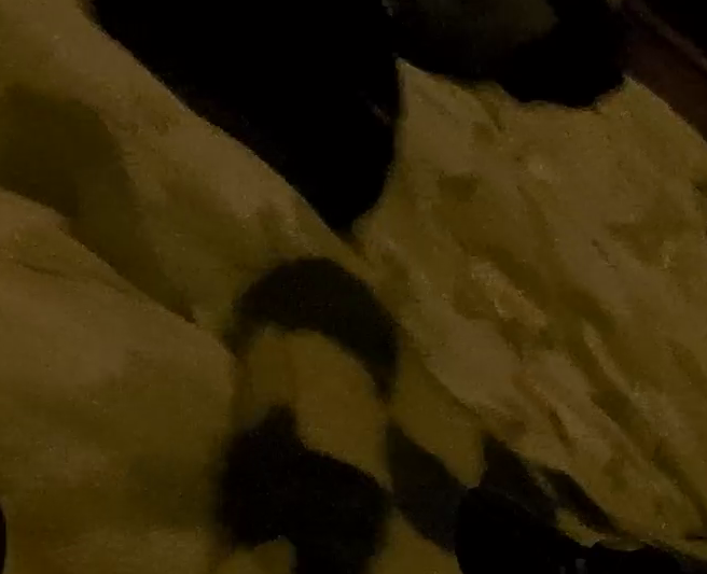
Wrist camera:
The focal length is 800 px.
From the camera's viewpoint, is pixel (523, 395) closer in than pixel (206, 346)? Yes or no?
no
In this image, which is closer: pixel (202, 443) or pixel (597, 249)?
Pixel (202, 443) is closer to the camera.
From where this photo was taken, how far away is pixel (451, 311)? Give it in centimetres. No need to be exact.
I'd estimate 51 cm.
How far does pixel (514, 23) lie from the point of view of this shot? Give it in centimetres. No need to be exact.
Maybe 78 cm.
